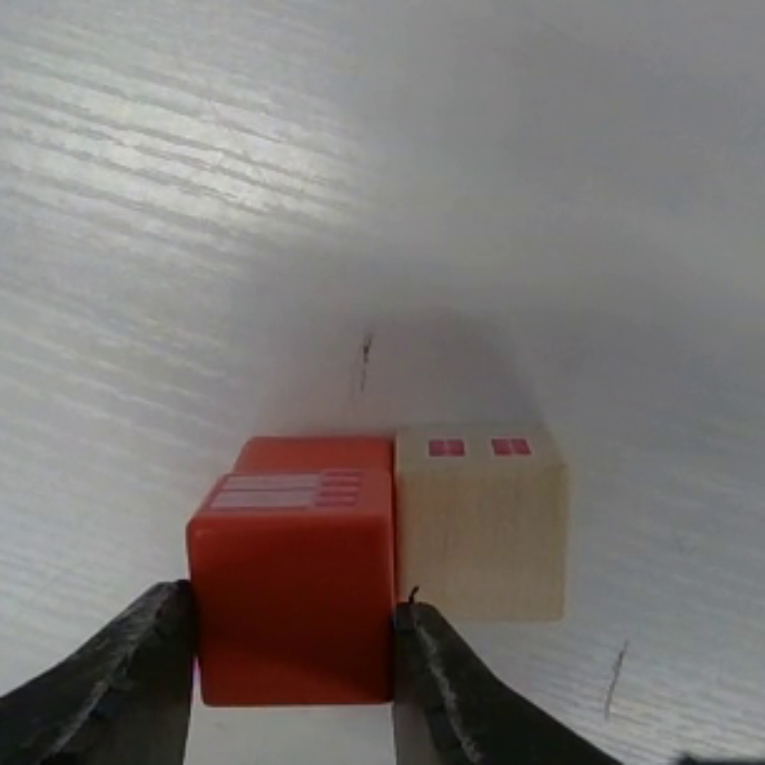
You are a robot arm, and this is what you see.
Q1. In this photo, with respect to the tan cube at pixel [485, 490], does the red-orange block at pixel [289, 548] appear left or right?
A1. Left.

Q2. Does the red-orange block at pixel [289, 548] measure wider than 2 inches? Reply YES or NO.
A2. NO.

